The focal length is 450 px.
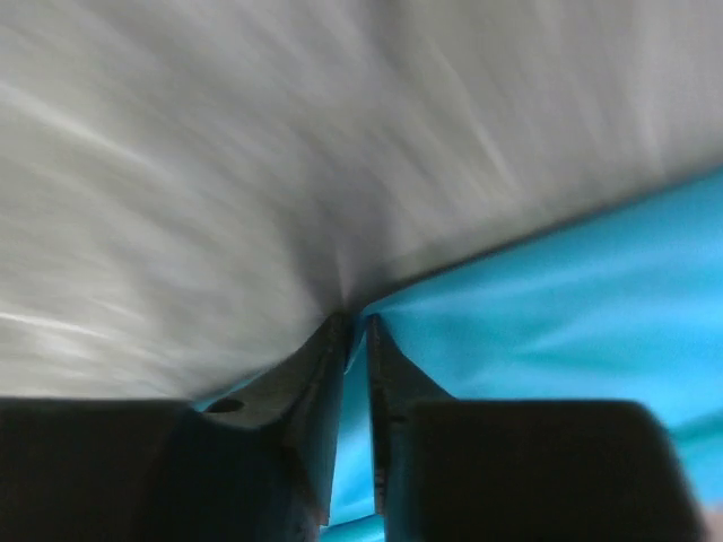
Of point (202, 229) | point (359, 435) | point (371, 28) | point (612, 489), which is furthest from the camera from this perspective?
point (359, 435)

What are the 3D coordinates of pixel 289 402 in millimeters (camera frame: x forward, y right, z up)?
(84, -15, -25)

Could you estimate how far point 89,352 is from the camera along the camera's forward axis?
15.3 centimetres

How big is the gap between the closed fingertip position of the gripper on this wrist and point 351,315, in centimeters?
0.4

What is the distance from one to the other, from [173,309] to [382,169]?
0.269ft

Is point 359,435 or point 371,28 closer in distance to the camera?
point 371,28

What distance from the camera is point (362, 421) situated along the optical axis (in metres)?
0.169

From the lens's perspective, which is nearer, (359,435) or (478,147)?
(478,147)

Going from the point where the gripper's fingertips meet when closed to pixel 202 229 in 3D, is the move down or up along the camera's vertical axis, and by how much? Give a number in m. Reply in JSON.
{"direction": "up", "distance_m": 0.030}

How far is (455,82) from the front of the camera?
0.357 ft

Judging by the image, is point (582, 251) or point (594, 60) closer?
point (594, 60)

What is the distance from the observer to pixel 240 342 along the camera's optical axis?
15.6cm

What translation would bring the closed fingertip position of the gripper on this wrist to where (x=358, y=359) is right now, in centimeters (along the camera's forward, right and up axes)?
(0.4, 0.1, -1.3)

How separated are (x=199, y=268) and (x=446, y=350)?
89 mm

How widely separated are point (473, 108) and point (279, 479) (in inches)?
3.75

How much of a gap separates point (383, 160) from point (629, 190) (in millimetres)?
75

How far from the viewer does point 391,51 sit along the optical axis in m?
0.103

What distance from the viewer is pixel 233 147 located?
11.4 cm

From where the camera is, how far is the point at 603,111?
117 mm

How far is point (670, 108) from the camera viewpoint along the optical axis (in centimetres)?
11.8

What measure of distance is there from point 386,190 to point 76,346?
0.119 metres

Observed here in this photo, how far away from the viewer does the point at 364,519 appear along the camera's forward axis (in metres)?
0.220

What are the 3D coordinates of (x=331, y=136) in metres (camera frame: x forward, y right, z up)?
(0.114, -0.010, 0.034)

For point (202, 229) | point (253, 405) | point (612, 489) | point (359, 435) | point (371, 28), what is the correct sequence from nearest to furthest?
point (612, 489) < point (253, 405) < point (371, 28) < point (202, 229) < point (359, 435)

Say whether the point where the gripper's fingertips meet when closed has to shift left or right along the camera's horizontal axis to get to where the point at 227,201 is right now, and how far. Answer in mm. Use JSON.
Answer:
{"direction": "left", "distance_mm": 34}

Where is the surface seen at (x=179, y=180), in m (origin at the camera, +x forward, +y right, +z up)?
(0.118, -0.051, 0.024)

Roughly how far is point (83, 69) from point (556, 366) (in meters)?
0.176
